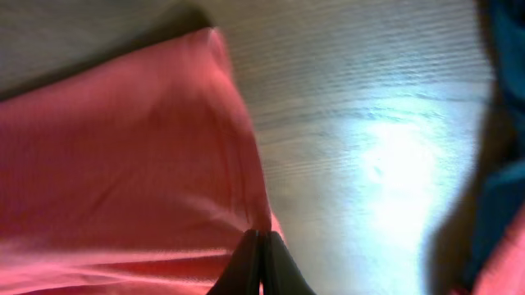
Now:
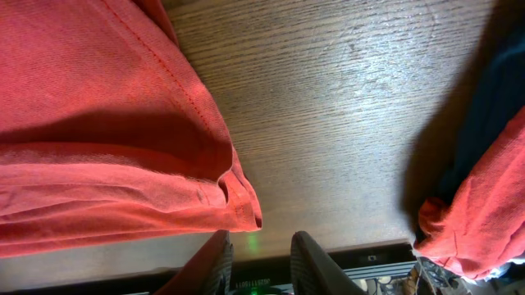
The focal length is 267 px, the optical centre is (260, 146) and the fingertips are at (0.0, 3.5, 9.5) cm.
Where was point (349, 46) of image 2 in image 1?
[375, 169]
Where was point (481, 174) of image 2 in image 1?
[495, 273]
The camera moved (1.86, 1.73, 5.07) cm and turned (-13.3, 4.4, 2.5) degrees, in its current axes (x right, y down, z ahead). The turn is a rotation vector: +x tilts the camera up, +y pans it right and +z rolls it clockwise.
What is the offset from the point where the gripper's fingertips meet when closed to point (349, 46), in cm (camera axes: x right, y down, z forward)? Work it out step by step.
In image 1: (375, 169)
Lens distortion: small
Corrected for the turn = (375, 169) rotated by (13.3, -4.4, -2.5) degrees = (352, 102)
Shift in y = 102 - 46 = 56 px
Pixels from centre = 102 - 146 = -44 px
Depth = (focal length * move down - pixels from centre * move ahead) / shift = (267 * 1.73 - (-44) * 5.07) / 56 = (461.91 - (-223.08)) / 56 = 684.99 / 56 = 12.2 cm
Right of the camera = (x - centre x) * depth / focal length = (349 - 260) * 12.2 / 267 = 4.1 cm
Down from the camera = (y - centre y) * depth / focal length = (46 - 146) * 12.2 / 267 = -4.6 cm
Offset = (right, down, depth) - fingertips = (4.1, -4.6, 12.2) - (0.0, 3.5, 9.5) = (4.1, -8.1, 2.7) cm
Is that point where the fingertips would close? no
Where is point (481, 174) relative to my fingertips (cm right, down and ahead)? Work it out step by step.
In image 1: (495, 273)
Lens distortion: small
Corrected for the turn = (495, 273) rotated by (13.3, -4.4, -2.5) degrees = (450, 190)
Shift in x = 450 - 481 = -31 px
Pixels from centre = 450 - 260 = 190 px
Depth = (focal length * move right - pixels from centre * move ahead) / shift = (267 * 1.86 - 190 * 5.07) / (-31) = (496.62 - 963.3) / (-31) = -466.68 / (-31) = 15.1 cm
Right of the camera ~ 12.7 cm
Down from the camera ~ 1.6 cm
Offset = (right, down, depth) - fingertips = (12.7, 1.6, 15.1) - (0.0, 3.5, 9.5) = (12.7, -1.9, 5.6) cm
Is that point where the fingertips would close? no
